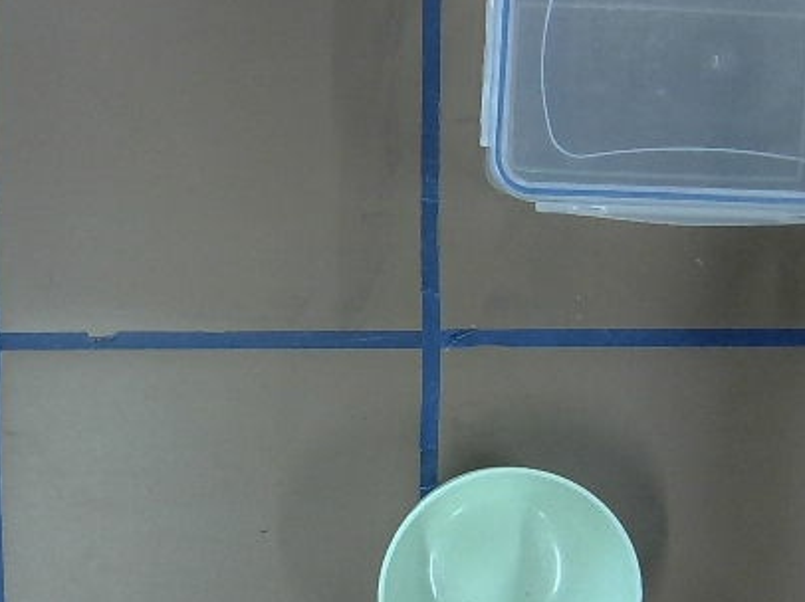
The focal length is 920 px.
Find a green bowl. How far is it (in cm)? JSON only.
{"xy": [508, 577], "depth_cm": 52.3}
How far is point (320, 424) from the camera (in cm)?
52.0
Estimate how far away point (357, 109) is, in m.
0.505
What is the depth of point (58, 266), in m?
0.512
